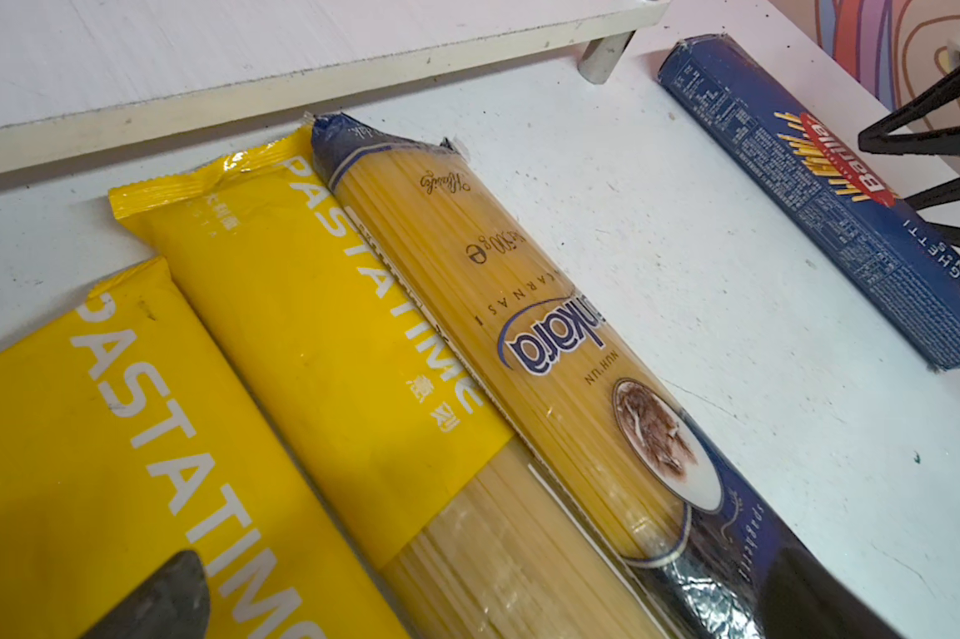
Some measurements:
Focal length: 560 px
1. How far is the wide pasta box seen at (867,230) from the end effector fingertips? (Unit: centimetres)
approx. 38.6 cm
2. Which way, and how far, should the hand shift sideways to be centered on the yellow PASTATIME bag seen at (96,453)? (Unit: centimetres)
left 10.6 cm
3. Compute the distance along the gripper's forward axis from the finger tips to the yellow PASTATIME bag seen at (96,453). (Unit: centimetres)
approx. 5.7 cm
